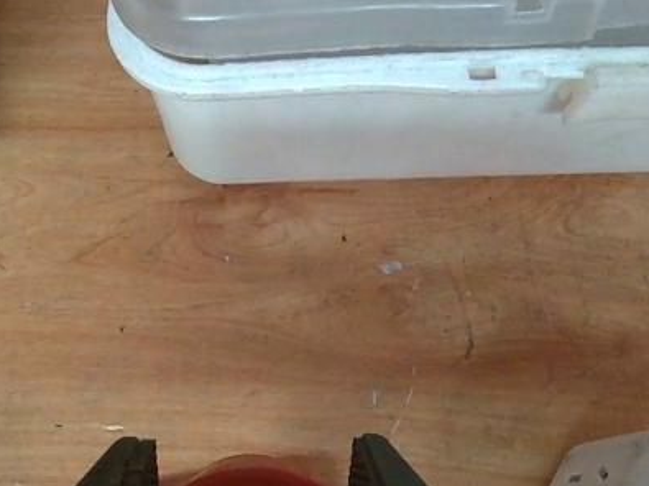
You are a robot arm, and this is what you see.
**is the camera less than 40 cm away from pixel x=593, y=237
Return a boolean.**
true

**Of pixel x=354, y=460 and pixel x=602, y=127, which has the smaller depth?**
pixel x=354, y=460

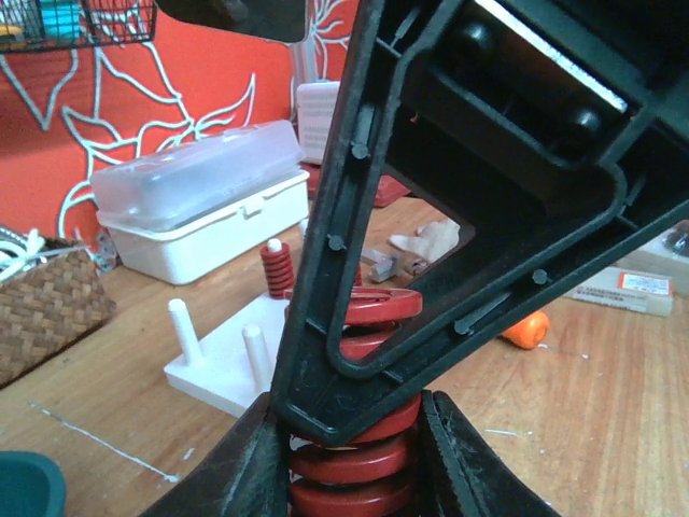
**is the camera less than 100 cm away from pixel x=303, y=57
Return a boolean.**
true

**Of pixel x=370, y=259 and pixel x=475, y=140, which has the smaller depth?**
pixel x=475, y=140

